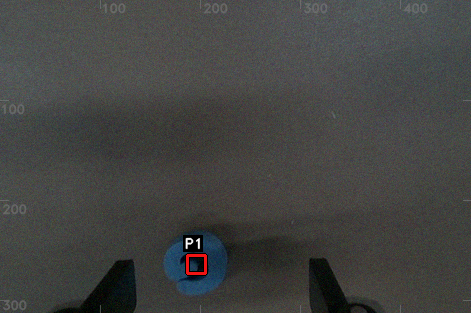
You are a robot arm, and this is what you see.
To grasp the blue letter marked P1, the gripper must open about 3 cm.
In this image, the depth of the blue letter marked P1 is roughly 18 cm.
